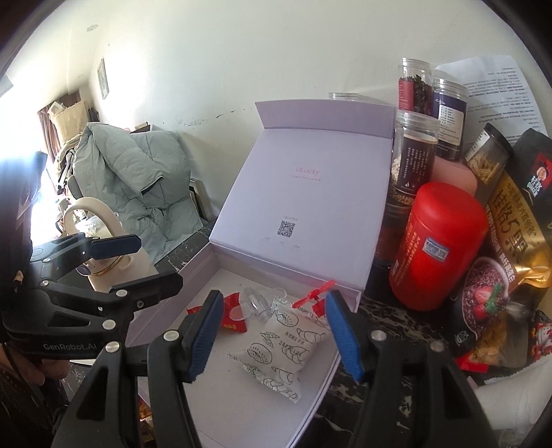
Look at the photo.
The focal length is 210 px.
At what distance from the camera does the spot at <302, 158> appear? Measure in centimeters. It's roughly 29.5 cm from the lens.
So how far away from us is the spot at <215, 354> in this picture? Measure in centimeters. Estimated at 22.8 cm.
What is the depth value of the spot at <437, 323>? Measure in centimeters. The camera is 21.2 cm from the spot at <437, 323>.
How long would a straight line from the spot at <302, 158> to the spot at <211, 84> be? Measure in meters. About 0.481 m apart.
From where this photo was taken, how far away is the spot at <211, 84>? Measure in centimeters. 50.7 cm.
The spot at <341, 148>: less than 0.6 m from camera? Yes
